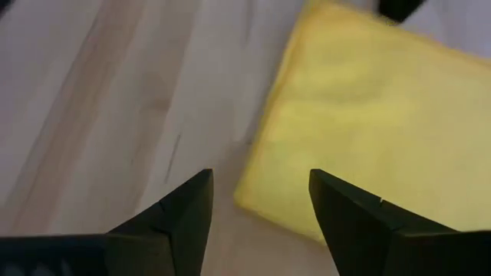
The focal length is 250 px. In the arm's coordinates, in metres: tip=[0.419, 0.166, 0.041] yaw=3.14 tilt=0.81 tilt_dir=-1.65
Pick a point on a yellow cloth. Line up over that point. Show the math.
Yellow cloth: pixel (377, 117)
Where the gripper would land: (254, 202)
Gap right in the image ≈ 0.095 m
Gap up in the image ≈ 0.065 m
Image right, in the arm's axes = (cos(yaw), sin(yaw)) = (cos(3.14), sin(3.14)) = (-1.000, 0.002)
Image up, in the arm's axes = (-sin(yaw), cos(yaw)) = (-0.002, -1.000)
Move = gap right * image right + gap up * image up = 0.095 * (-1.000, 0.002) + 0.065 * (-0.002, -1.000) = (-0.095, -0.065) m
Target = tip + move = (0.419, 0.166) + (-0.095, -0.065) = (0.324, 0.101) m
Length of the move = sqrt((-0.095)^2 + (-0.065)^2) = 0.115 m
Lined up already (within 0.02 m)? 0.115 >= 0.02, so no
